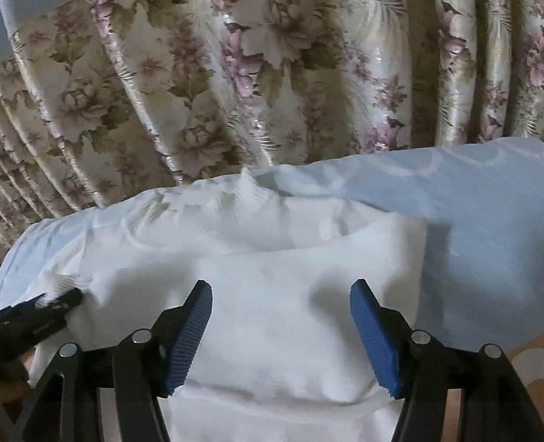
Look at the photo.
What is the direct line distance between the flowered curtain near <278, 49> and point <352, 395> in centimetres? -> 41.8 centimetres
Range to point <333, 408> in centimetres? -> 12.6 centimetres
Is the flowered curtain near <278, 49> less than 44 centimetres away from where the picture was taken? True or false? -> true
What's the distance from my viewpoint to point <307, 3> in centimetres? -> 33.1 centimetres
